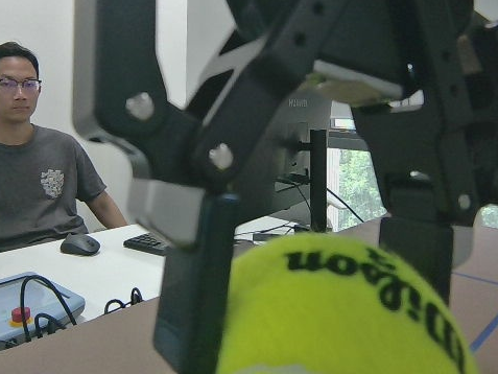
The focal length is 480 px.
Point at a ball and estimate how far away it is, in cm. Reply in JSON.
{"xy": [321, 303], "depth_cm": 9.9}
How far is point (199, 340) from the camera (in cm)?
9.8
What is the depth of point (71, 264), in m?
1.143
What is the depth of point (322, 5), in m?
0.110
